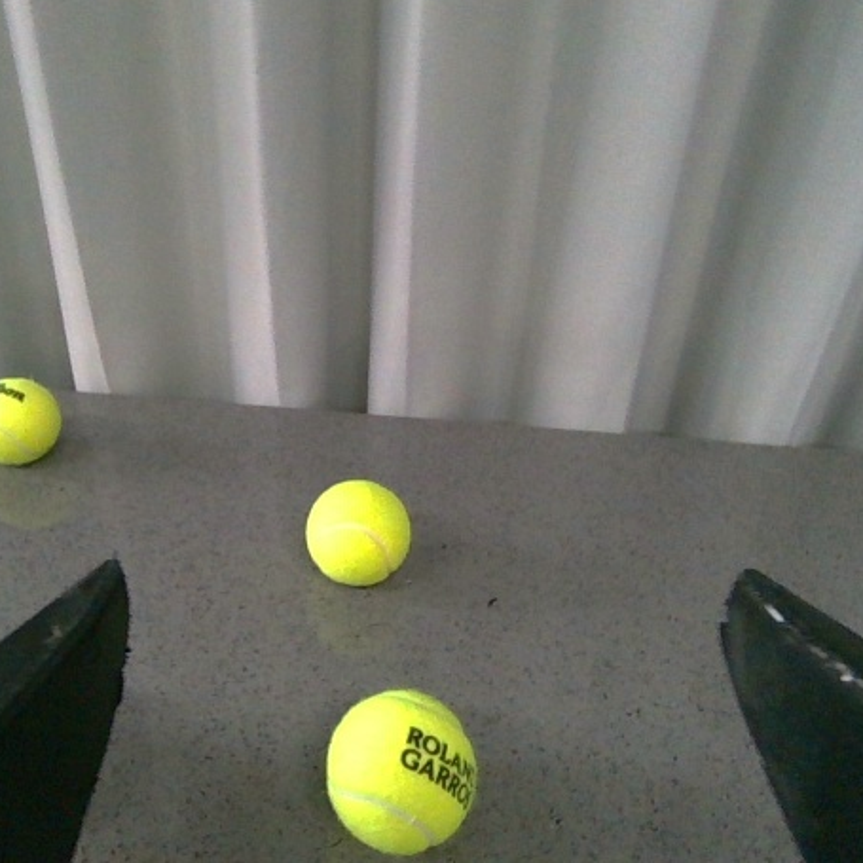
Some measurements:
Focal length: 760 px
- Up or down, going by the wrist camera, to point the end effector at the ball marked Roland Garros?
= down
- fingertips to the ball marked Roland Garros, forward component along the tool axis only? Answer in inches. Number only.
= 5
